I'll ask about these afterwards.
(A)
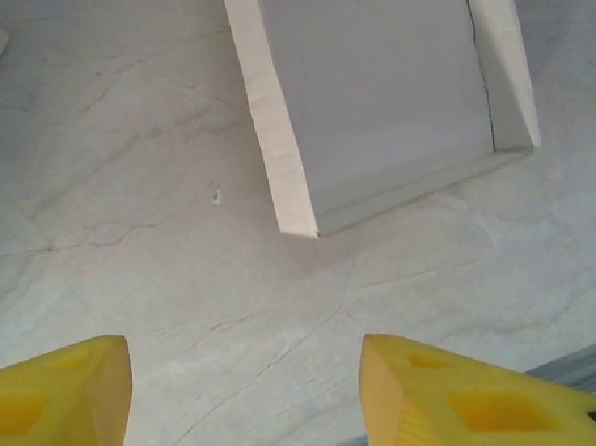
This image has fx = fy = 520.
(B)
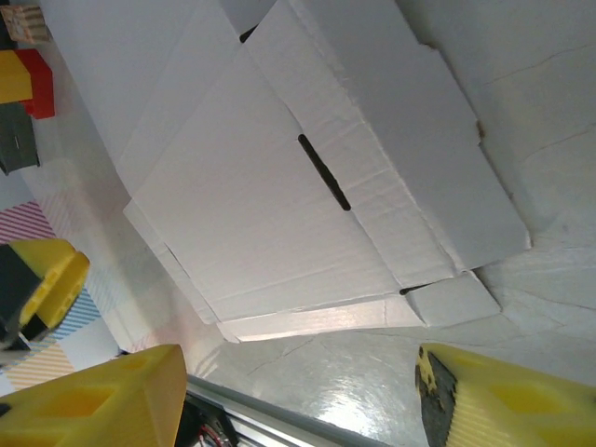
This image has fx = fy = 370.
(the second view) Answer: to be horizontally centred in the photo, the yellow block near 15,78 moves right.
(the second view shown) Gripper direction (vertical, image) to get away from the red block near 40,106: down.
